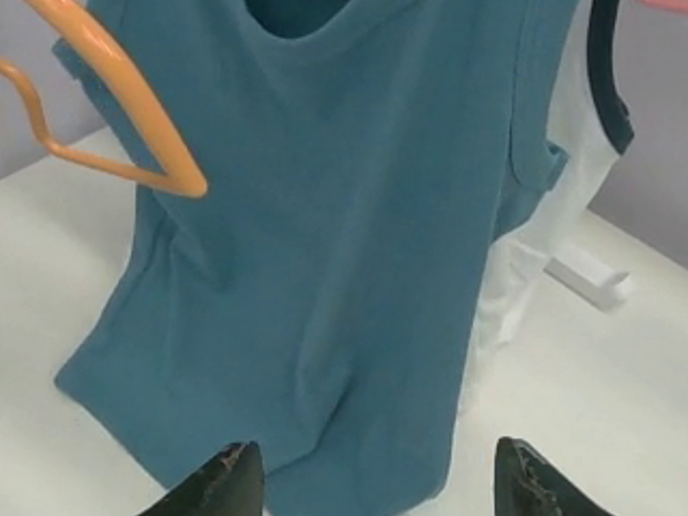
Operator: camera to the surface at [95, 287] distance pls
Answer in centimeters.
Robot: 70.7cm.
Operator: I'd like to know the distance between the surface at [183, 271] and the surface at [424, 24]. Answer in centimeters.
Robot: 29.8cm.
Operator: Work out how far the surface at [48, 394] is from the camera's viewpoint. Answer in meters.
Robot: 0.628m.
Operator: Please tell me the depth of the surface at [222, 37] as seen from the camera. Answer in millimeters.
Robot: 446mm.
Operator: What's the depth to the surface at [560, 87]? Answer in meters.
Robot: 0.527m.
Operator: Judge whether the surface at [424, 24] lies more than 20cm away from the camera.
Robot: Yes.
